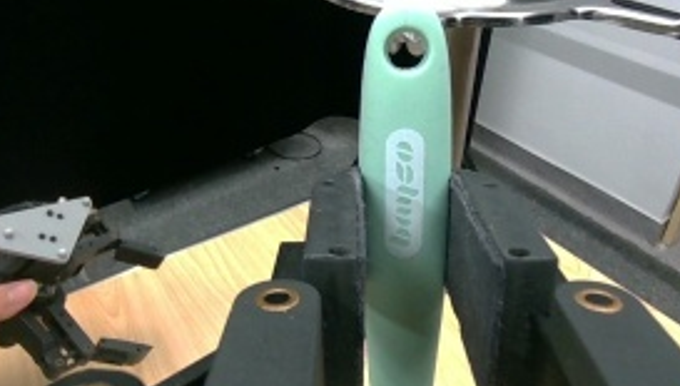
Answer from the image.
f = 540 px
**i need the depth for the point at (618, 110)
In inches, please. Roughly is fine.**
58 in

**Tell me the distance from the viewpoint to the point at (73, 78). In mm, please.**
1395 mm

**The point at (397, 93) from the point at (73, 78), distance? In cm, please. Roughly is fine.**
150 cm

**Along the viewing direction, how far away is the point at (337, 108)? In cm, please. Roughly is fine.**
203 cm

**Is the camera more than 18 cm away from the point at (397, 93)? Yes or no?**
no

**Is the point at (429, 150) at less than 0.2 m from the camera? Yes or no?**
yes

